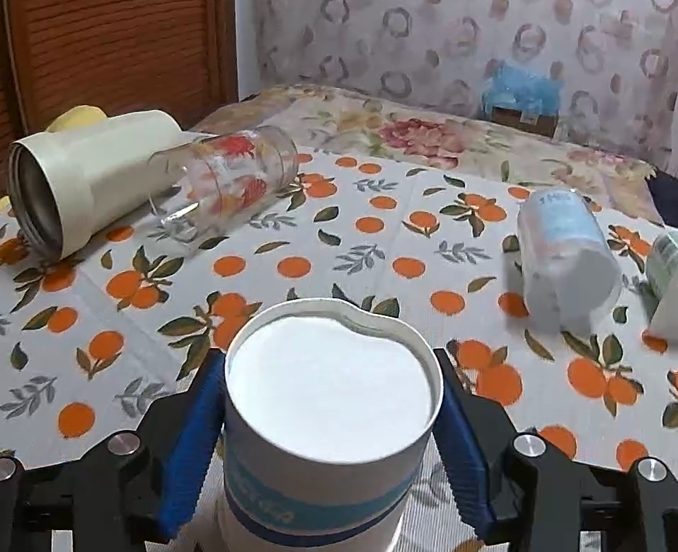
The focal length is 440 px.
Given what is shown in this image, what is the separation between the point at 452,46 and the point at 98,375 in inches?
83.46

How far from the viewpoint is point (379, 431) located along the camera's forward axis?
0.087 m

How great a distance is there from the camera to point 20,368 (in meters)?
0.194

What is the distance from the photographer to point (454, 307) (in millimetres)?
250

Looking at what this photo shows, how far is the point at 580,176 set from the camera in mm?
1082

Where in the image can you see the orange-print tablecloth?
(159, 313)

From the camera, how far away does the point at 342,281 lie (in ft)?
0.873

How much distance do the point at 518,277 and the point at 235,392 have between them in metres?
0.229

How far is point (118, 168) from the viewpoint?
270 millimetres

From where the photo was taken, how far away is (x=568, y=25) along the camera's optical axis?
157.9 cm

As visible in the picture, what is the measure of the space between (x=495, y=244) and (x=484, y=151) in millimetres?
971

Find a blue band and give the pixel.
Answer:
(328,516)

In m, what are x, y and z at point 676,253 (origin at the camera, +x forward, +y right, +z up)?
(0.218, 0.217, 0.011)

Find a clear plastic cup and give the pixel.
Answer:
(566, 263)

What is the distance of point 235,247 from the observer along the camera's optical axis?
291 mm

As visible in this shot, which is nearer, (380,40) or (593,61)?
(593,61)

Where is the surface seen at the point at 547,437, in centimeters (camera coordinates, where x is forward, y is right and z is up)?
(17.9, 9.8, -7.7)

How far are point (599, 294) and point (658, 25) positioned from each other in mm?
2087

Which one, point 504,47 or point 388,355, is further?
point 504,47

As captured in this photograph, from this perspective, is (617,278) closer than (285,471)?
No
